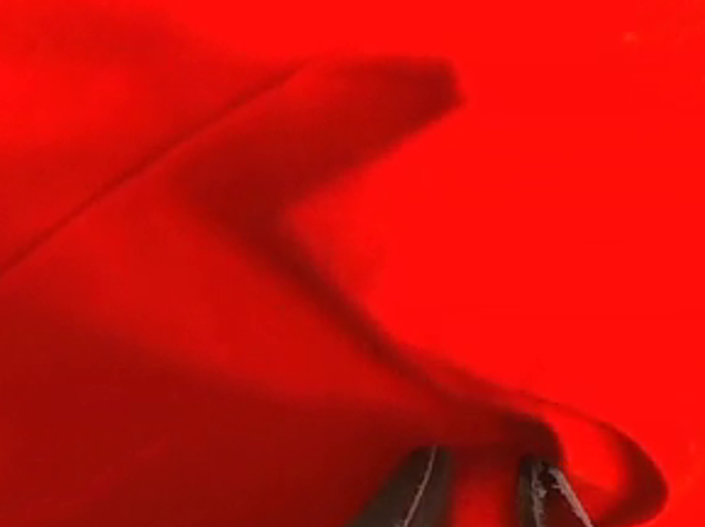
[INFO] camera-to-spot at pixel column 676, row 491 distance: 17.8 centimetres.
[INFO] line length the spot at pixel column 476, row 257 to the spot at pixel column 676, row 491: 6.9 centimetres.
[INFO] the spot at pixel column 542, row 503 range from camera: 11.3 centimetres.
[INFO] viewer distance to the spot at pixel column 435, row 474: 13.0 centimetres.
